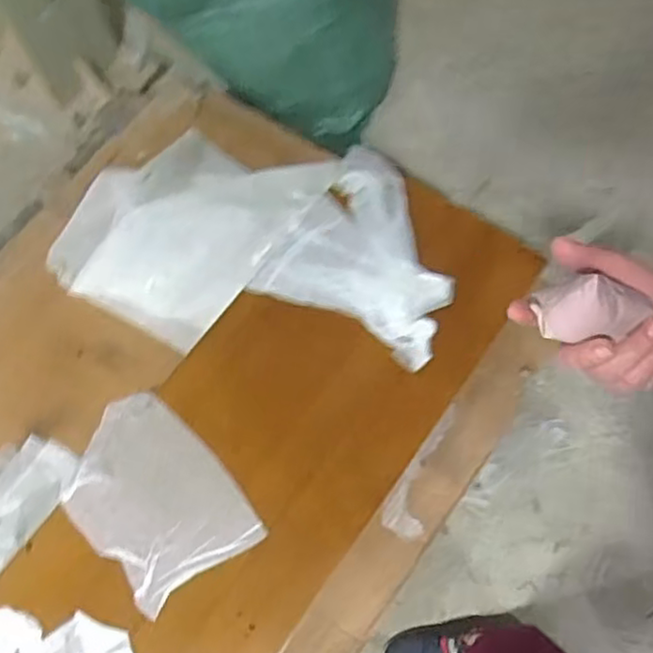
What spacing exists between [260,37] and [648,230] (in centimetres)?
87.9

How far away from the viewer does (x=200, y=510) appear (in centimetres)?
100.8

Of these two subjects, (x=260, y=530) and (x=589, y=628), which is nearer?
(x=260, y=530)

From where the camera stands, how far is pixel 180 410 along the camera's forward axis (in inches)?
40.87

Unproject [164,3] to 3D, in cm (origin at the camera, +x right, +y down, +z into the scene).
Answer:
(-29.3, -58.6, 121.1)

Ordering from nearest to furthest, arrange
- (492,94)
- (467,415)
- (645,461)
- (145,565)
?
(145,565)
(467,415)
(645,461)
(492,94)

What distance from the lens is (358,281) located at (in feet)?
3.737

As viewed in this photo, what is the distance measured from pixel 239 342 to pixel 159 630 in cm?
43.0

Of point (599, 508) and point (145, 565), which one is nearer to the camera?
point (145, 565)

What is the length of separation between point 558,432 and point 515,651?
436mm

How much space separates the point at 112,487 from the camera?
3.380 feet

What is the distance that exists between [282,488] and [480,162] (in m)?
0.871

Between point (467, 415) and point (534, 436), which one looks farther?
point (534, 436)

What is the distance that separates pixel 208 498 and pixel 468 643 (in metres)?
0.460

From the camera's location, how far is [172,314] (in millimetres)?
1216

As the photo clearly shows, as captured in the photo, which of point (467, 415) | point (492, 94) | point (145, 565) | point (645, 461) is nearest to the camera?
point (145, 565)

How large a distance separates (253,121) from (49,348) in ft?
2.057

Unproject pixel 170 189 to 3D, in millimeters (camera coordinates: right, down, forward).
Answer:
(-306, -269, 1307)

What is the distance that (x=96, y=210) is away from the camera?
1285 mm

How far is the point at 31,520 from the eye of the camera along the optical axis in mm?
1055

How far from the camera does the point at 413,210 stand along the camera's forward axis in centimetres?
116.2

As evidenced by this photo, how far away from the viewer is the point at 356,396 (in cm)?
103.2

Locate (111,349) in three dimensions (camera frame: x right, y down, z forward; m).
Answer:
(-0.385, 0.041, 1.193)
